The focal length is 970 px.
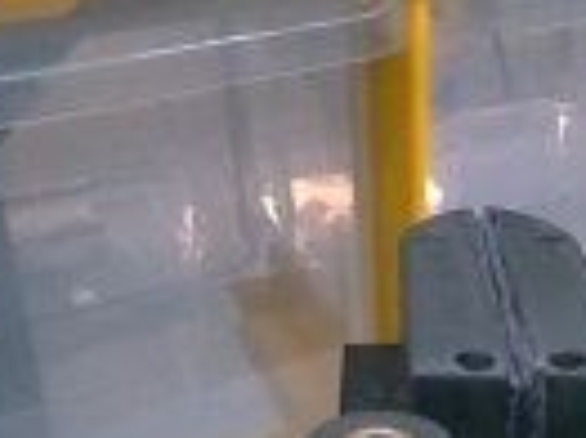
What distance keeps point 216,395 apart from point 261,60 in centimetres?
5.4

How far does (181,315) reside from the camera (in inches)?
5.26

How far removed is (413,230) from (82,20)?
1.85 inches

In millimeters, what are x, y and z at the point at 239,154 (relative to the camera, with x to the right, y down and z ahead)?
(-7, -8, 127)

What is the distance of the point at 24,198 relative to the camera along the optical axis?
119 millimetres

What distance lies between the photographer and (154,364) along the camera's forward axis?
0.443 feet

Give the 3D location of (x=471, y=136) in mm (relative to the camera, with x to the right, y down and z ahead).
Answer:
(24, -11, 125)

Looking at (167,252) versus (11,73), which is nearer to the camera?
(11,73)

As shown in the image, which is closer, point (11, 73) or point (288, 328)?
point (11, 73)

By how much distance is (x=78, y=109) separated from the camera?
0.105 meters

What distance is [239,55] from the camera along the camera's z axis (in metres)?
0.109

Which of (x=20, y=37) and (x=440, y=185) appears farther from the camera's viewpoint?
(x=440, y=185)

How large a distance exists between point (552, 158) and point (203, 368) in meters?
0.059

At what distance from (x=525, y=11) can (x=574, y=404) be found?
5.8cm

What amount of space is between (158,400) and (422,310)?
0.190 ft

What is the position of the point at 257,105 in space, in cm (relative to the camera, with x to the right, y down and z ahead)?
(-0.4, -1.5, 12.5)

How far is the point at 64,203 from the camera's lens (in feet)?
0.398

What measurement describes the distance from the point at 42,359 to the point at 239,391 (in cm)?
2.9

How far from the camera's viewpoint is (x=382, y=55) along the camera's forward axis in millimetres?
117

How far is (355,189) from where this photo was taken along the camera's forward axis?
13.0 cm

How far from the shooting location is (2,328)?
12.5 centimetres
